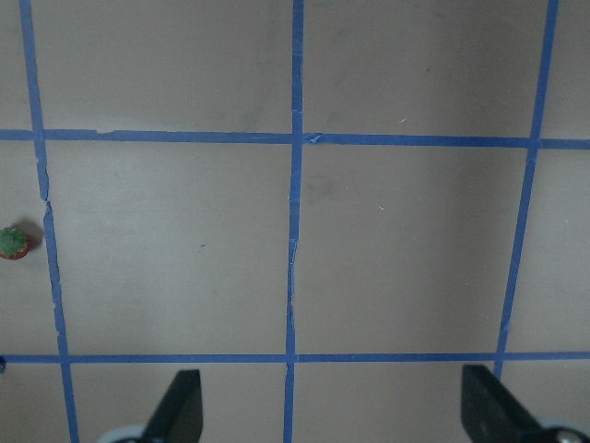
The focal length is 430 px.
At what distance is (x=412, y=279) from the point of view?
1.485 feet

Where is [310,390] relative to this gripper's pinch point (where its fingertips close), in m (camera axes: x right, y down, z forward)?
(0.003, 0.130, 0.319)

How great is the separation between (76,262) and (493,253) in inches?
16.87

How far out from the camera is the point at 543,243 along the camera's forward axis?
0.45m

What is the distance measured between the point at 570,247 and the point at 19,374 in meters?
0.60

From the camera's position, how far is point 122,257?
16.98 inches

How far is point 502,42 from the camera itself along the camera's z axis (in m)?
0.40

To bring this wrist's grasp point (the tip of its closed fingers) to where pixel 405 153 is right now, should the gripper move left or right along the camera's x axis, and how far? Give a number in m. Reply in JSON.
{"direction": "right", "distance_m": 0.094}

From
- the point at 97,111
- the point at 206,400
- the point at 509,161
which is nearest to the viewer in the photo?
the point at 97,111

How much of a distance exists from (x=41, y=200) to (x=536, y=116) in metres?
0.49

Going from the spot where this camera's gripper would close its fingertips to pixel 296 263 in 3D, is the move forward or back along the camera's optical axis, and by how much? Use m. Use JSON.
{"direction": "forward", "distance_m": 0.282}

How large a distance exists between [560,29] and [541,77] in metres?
0.04

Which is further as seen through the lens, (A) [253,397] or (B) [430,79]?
(A) [253,397]

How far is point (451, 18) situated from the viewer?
39.1 centimetres

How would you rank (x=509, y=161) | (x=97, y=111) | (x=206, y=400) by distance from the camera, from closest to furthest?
(x=97, y=111) → (x=509, y=161) → (x=206, y=400)

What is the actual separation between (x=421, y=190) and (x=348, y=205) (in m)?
0.07

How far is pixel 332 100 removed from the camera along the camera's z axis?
1.325 feet

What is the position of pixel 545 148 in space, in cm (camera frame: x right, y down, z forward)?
(24.8, -7.4, 42.5)

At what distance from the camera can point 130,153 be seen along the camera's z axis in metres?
0.41

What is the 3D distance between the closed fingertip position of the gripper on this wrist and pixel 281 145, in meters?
0.29

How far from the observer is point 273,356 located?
0.47 m

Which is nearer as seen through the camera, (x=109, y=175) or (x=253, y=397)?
(x=109, y=175)

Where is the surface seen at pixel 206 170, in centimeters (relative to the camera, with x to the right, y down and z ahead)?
(-8.6, -5.1, 41.4)

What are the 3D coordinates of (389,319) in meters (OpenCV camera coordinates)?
(0.101, 0.105, 0.463)

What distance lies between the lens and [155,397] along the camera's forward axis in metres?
0.47

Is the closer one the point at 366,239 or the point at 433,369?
the point at 366,239

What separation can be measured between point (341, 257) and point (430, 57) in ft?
0.69
